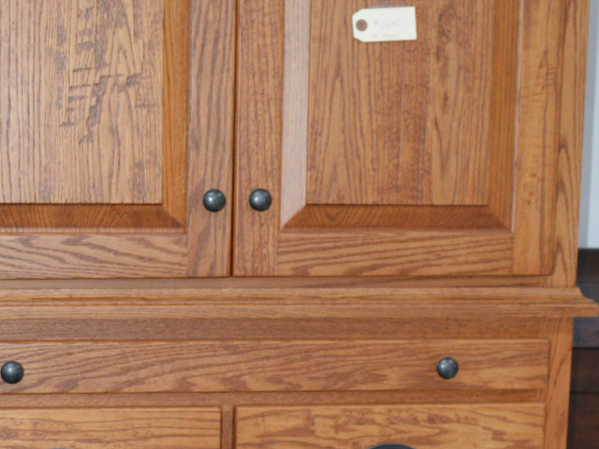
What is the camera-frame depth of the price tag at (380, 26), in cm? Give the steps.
Edge pixels: (351, 25), (416, 22)
Real span parallel to the image plane ≈ 8.3 cm
Apparent span = sqrt((416 - 351)^2 + (25 - 22)^2) = 65 px
Focal length ≈ 1400 px
Depth = focal length * real span / apparent span = 1400 * 8.3 / 65 = 178.8 cm
